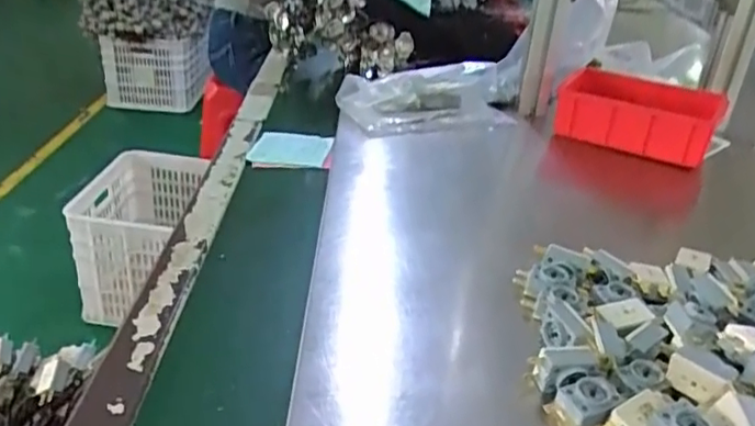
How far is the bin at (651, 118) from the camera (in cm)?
87.9
